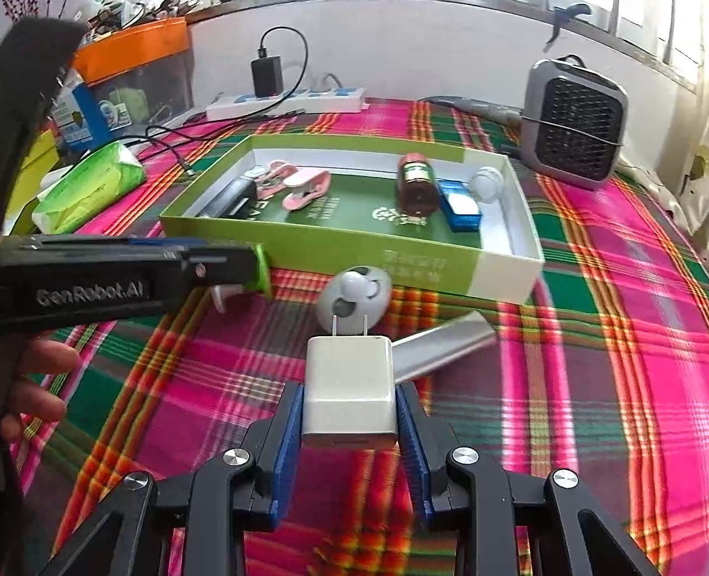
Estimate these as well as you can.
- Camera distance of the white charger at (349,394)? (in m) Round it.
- about 0.11 metres
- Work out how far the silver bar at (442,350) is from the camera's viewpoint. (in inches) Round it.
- about 6 inches
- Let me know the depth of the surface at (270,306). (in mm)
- about 188 millimetres
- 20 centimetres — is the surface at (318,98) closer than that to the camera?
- no
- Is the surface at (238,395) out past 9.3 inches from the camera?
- no
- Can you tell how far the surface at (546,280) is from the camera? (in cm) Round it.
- about 20 centimetres
